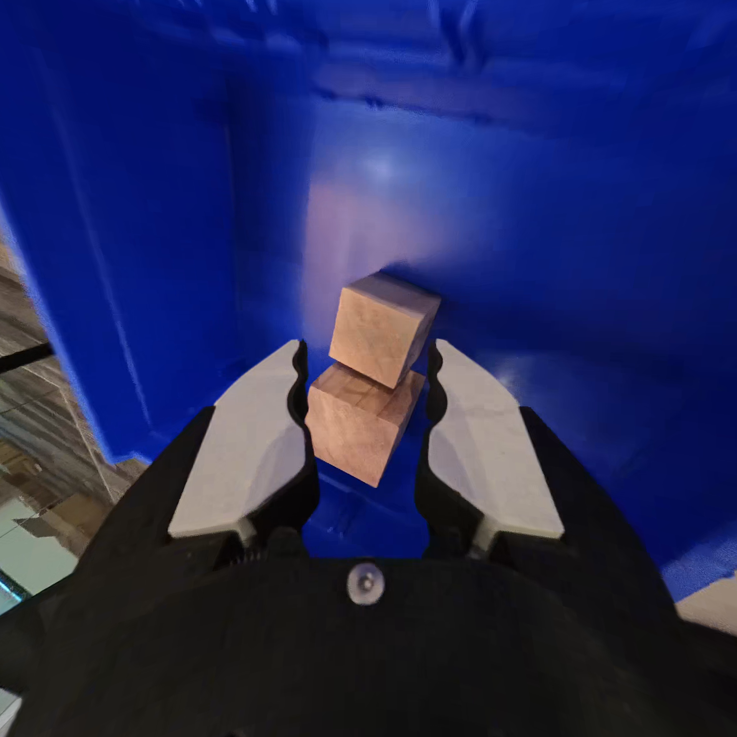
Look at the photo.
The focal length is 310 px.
Is the spot at 40,96 less than 80 mm away from where the picture was taken?
=> no
How far away from the viewer does the spot at 7,607 sit? Answer in mm. Answer in a sentence.
=> I'd say 3549 mm.
Say how far the spot at 40,96 is from the spot at 290,149. Answer in mm. Tell me briefly.
=> Straight line: 93 mm.
Work out how far the spot at 613,704 is from the camera's viewpoint. Answer in mm. Tell me briefly.
=> Looks like 38 mm.
What distance is there between the spot at 9,161 and the spot at 613,704? Answer in mm. Answer in a sentence.
=> It's about 204 mm.
